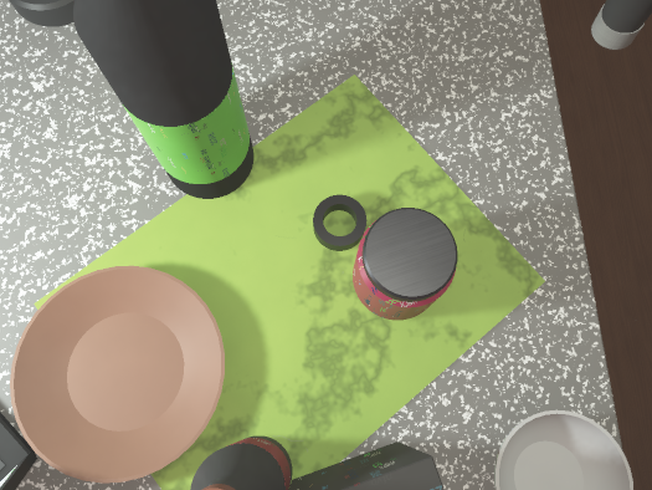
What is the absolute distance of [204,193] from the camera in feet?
1.86

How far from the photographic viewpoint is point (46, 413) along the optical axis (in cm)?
51.4

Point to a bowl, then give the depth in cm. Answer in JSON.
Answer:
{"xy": [563, 476], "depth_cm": 51.6}

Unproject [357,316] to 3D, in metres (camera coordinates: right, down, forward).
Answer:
(0.029, 0.066, 0.553)

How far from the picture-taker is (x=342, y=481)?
1.281ft

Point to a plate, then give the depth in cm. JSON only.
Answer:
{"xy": [117, 374], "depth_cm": 53.3}

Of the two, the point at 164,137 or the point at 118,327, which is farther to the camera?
the point at 118,327

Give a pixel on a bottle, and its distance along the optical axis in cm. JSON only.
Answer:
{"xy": [239, 488], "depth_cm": 32.4}

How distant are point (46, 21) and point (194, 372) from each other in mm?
397

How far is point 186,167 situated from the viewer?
50.5cm

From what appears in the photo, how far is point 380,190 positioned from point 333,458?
9.95 inches

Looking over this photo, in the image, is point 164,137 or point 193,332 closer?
point 164,137

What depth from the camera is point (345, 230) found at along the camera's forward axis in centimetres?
57.5

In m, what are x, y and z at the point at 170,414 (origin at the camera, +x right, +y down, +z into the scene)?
(-0.135, 0.148, 0.522)

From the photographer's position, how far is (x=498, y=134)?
1.987ft

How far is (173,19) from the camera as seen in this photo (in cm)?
34.4

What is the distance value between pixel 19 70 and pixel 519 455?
0.62 metres

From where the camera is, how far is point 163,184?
0.59 meters

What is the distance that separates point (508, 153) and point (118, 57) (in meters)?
0.40
